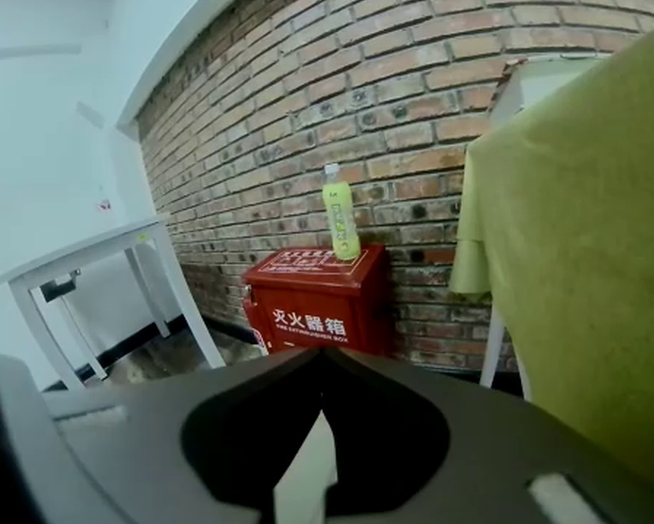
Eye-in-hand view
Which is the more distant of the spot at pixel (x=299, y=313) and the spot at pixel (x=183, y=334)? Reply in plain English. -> Looks like the spot at pixel (x=183, y=334).
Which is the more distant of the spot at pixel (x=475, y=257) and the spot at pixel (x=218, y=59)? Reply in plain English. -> Looks like the spot at pixel (x=218, y=59).
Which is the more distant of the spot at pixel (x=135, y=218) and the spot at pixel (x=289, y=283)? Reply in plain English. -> Looks like the spot at pixel (x=135, y=218).
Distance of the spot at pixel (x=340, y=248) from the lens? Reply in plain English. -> The depth is 50.9cm.
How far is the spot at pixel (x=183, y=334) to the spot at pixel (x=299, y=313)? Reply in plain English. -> Around 124.5cm.
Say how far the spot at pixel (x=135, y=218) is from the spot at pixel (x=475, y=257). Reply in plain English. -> 169.6cm or so.
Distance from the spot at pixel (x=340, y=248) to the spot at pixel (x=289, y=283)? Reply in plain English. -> Close to 14.4cm.
